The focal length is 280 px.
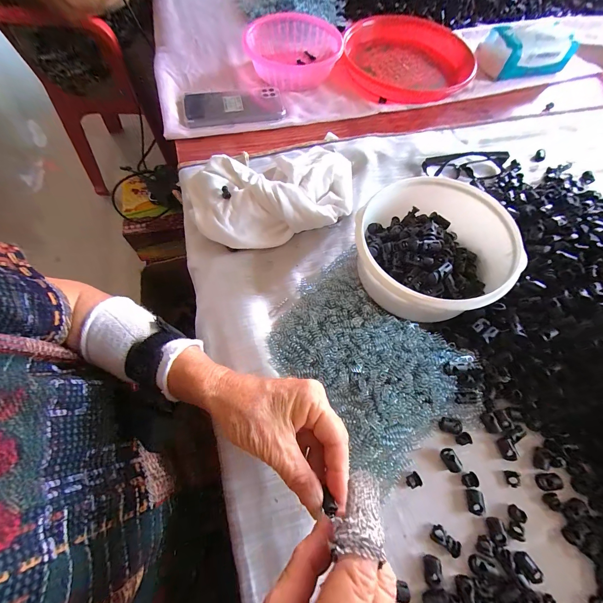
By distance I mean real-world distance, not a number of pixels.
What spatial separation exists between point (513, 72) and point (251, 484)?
32.55 inches

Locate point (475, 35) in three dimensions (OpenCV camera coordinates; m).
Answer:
(0.419, -0.641, 0.686)

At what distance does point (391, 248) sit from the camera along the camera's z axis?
0.32 meters

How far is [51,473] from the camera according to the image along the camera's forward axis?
0.20 metres

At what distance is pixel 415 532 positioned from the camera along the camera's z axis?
260mm

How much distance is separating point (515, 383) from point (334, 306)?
0.676 ft

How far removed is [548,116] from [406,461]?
0.65m

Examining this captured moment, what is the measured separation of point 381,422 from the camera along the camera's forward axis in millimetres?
285

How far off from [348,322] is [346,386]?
69 millimetres

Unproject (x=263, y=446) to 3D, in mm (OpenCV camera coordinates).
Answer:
(-27, 102, 200)

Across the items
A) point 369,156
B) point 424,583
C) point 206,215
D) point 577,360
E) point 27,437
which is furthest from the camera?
point 369,156

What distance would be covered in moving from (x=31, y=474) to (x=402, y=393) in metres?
0.30

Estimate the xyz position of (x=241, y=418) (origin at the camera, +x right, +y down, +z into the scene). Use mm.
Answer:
(-42, 83, 203)

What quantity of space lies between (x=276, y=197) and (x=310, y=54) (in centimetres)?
55.9

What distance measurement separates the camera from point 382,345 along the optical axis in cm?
30.3

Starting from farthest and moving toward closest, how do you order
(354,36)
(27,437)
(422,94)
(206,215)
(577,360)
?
(354,36), (422,94), (206,215), (577,360), (27,437)

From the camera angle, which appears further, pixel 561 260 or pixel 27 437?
pixel 561 260

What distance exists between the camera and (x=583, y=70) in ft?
1.99

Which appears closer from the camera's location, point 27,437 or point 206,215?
point 27,437

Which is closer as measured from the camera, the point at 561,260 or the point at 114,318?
the point at 114,318

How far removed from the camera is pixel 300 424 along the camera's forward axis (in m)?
0.21

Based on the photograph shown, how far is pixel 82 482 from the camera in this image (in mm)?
217

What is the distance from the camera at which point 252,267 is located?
0.36m
